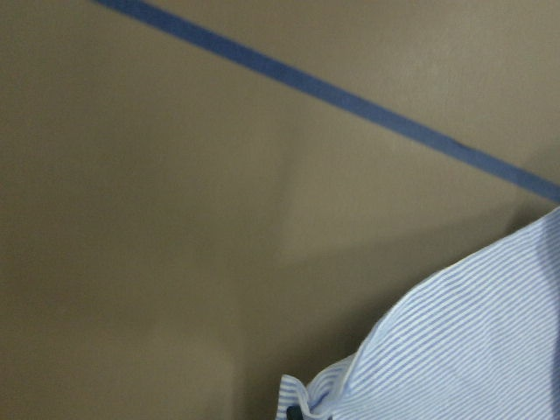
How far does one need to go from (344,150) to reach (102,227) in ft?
0.399

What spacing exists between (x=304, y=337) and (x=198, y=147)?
0.102 metres

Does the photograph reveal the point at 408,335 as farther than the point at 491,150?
No

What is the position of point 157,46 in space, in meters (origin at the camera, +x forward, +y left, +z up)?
(0.196, 0.059, 0.080)

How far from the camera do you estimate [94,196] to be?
179mm

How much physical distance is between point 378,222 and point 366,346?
6.4cm

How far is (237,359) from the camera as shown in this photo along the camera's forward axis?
18.2 centimetres

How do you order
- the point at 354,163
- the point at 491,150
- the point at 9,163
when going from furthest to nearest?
the point at 491,150 → the point at 354,163 → the point at 9,163

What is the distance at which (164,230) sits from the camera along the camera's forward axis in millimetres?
183

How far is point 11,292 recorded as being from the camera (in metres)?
0.165

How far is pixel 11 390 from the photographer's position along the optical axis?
6.26 inches

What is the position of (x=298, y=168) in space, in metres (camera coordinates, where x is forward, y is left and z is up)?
(0.203, -0.009, 0.022)

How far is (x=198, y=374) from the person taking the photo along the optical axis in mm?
175

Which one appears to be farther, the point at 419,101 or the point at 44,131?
the point at 419,101

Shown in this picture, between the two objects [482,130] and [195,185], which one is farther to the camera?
[482,130]

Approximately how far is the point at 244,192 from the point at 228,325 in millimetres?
62

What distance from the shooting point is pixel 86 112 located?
0.184m

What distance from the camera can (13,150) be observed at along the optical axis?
0.174 m

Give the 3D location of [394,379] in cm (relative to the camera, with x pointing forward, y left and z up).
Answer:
(17.6, -4.9, -7.2)

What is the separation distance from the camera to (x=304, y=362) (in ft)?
0.616

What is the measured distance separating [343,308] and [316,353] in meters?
0.025

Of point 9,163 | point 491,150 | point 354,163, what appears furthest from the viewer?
point 491,150

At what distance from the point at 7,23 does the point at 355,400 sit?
227 millimetres
